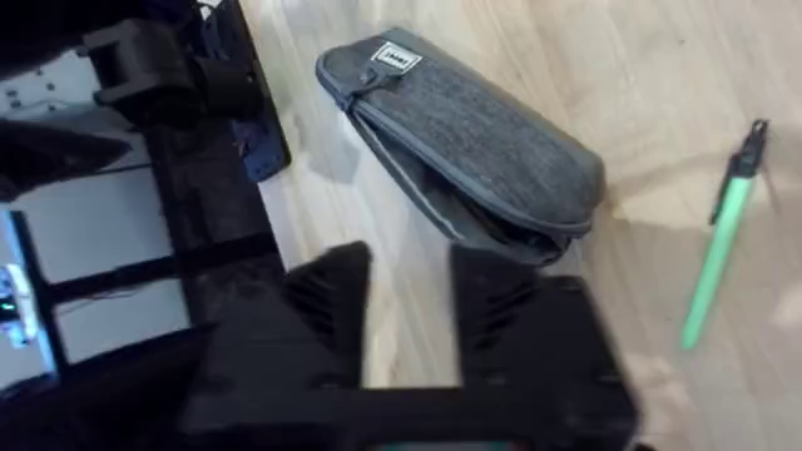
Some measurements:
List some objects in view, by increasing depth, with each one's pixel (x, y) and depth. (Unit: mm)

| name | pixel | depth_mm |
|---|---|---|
| green pen | [733, 193] | 264 |
| gray pencil case | [490, 172] | 265 |

